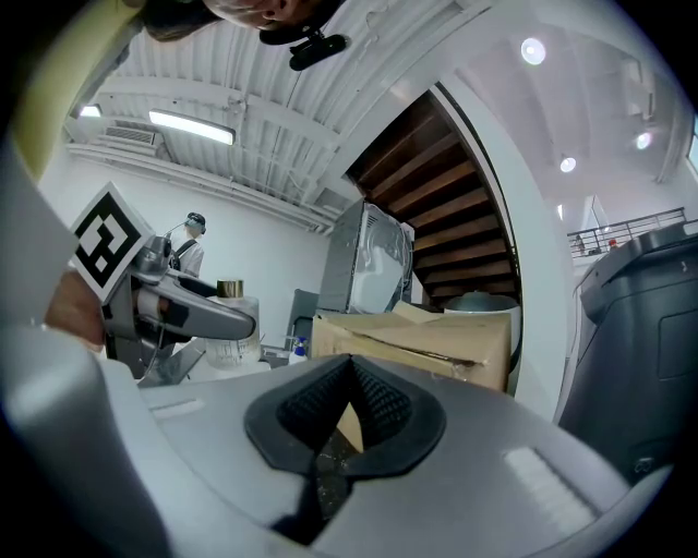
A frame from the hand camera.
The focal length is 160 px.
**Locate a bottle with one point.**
229,292

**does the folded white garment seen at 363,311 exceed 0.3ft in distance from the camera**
folded white garment not visible

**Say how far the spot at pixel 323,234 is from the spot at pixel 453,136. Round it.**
8ft

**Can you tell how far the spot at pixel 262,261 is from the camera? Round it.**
8ft

